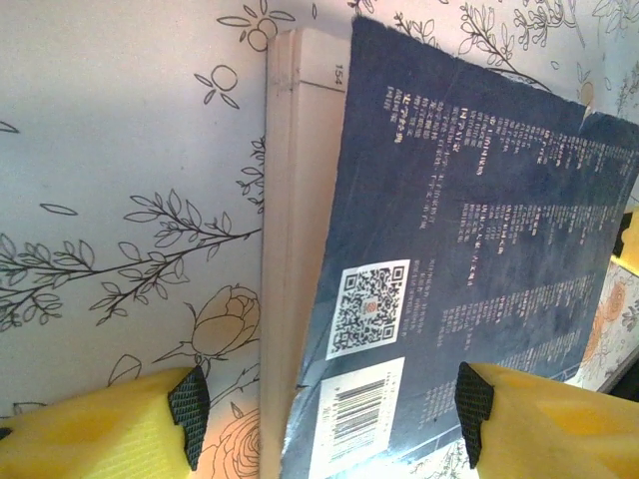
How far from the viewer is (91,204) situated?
0.076 metres

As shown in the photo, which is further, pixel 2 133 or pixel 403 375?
pixel 403 375

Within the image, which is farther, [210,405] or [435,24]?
[435,24]

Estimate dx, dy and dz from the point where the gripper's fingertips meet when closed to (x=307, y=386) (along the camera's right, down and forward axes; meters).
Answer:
(-0.006, 0.001, 0.000)

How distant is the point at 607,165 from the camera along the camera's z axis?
164 millimetres

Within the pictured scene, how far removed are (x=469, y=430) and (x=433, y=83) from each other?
78 mm

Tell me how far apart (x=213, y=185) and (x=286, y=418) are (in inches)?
2.32

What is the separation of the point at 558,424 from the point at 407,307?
0.044 m

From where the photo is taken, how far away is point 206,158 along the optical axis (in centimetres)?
8.7

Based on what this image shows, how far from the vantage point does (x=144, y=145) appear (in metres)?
0.080

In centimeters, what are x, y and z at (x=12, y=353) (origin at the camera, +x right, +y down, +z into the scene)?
(-5.8, 2.1, 7.2)

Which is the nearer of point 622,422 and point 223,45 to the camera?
point 622,422

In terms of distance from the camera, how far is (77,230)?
2.96 inches

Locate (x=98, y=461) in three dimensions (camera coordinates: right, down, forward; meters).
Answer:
(-0.033, 0.032, 0.056)

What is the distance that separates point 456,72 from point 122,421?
0.102 m

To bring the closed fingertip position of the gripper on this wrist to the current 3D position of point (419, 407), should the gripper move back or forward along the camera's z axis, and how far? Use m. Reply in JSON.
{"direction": "forward", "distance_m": 0.032}

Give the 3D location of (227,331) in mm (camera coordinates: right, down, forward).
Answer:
(-24, 23, 97)

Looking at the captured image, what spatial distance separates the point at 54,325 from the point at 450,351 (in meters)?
0.110

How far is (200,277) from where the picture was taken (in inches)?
3.57

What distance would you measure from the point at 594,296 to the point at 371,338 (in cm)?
15.4

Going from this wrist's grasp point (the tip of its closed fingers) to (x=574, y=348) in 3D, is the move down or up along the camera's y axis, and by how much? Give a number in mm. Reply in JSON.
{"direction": "down", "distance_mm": 21}

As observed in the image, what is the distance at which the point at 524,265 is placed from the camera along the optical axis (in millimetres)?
142

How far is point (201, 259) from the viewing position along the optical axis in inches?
3.55

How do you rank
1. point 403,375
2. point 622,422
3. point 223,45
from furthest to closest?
1. point 403,375
2. point 223,45
3. point 622,422

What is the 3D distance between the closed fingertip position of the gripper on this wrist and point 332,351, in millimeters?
7

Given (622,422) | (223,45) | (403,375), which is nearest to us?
(622,422)

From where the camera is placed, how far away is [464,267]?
0.119 meters
